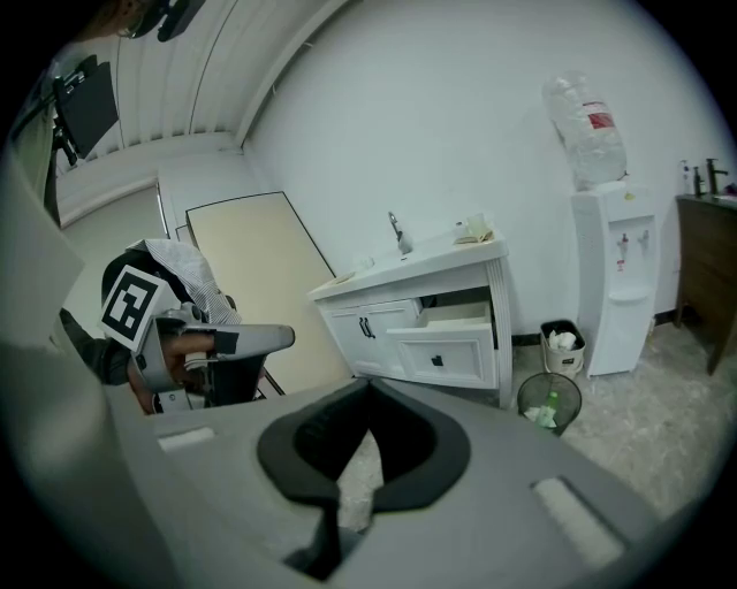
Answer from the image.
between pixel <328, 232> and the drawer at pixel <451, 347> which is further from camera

pixel <328, 232>

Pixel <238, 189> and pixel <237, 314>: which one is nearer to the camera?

pixel <237, 314>

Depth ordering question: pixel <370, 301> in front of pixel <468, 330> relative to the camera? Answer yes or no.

No

